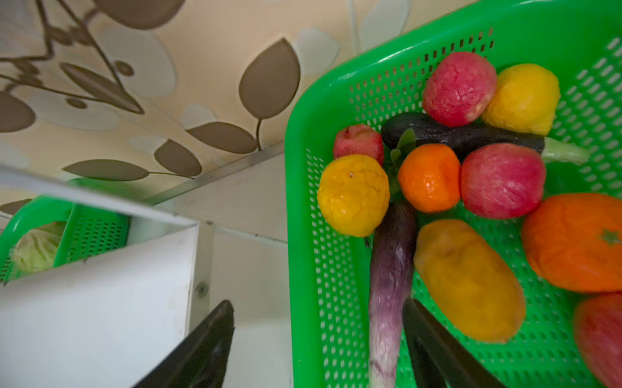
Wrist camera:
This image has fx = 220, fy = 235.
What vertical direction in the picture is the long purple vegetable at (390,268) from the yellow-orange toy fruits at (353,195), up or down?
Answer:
down
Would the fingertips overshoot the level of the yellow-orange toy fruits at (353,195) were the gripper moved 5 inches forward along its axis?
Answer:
yep
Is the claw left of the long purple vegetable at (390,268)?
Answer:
yep
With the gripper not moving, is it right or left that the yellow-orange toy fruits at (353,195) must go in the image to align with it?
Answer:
left
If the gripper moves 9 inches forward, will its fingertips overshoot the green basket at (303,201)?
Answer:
yep
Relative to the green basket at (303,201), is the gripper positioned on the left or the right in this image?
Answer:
right
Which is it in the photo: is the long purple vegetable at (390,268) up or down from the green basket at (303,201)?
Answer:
down
